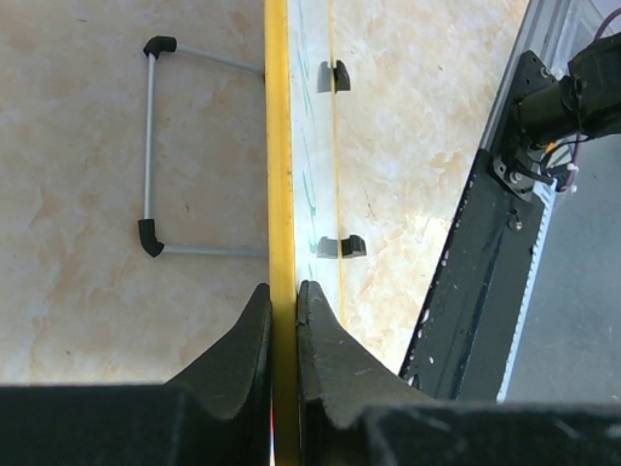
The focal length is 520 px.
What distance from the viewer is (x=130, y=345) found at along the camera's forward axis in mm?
328

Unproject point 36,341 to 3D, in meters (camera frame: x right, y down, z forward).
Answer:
(-0.160, 0.064, 0.298)

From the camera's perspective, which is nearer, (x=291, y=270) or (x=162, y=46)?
(x=291, y=270)

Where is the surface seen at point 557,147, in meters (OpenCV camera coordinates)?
(0.294, -0.103, 0.634)

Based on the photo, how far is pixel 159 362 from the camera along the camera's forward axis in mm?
337

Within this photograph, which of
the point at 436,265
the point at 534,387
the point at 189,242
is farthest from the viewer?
the point at 534,387

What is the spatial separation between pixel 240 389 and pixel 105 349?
0.264 metres

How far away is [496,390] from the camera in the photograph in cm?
51.8

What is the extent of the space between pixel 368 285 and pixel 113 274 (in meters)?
0.215

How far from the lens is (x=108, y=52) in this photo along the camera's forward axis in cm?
35.1

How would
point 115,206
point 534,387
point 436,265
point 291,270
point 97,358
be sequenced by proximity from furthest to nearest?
point 534,387 > point 436,265 > point 115,206 > point 97,358 > point 291,270

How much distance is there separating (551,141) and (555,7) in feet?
0.849

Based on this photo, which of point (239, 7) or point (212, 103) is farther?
point (239, 7)

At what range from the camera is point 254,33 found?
427 mm

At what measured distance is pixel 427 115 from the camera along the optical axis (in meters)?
0.537

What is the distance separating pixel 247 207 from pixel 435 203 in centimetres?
21.1

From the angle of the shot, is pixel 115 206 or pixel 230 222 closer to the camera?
pixel 115 206

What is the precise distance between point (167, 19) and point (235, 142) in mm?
103

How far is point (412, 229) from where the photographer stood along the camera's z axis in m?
0.495

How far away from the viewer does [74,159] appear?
0.327 metres

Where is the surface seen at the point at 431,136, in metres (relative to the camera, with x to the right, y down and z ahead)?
(0.122, -0.098, 0.535)

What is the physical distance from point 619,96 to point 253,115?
0.346 metres

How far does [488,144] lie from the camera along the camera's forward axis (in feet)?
1.921
